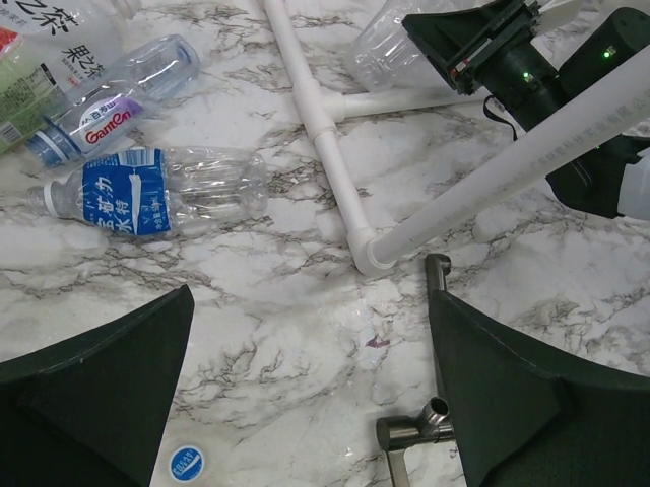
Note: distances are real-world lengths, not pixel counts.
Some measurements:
- direct distance pixel (371, 63)–pixel (146, 405): 0.49 metres
- depth separation pixel (385, 278) to pixel (475, 163): 0.08 metres
- sensor-to-pixel (146, 405) distance: 0.11 metres
- pixel (466, 141) or pixel (305, 348) nearer camera: pixel (305, 348)
